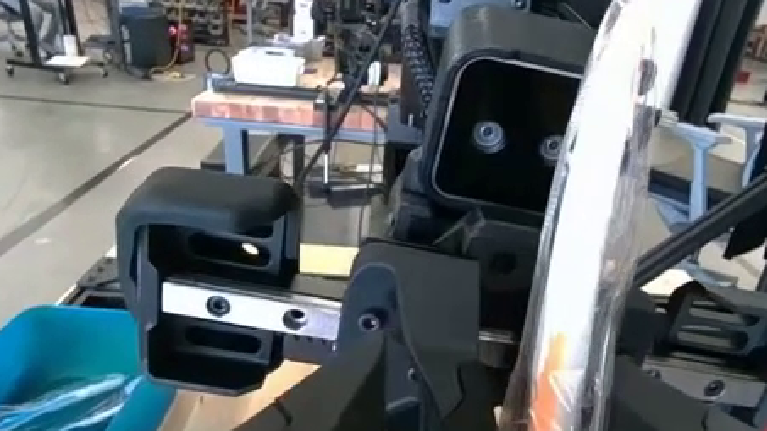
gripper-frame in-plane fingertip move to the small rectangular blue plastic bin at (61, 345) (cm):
left by 30.3, then down by 14.7
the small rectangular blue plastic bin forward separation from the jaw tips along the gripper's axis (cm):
29.3
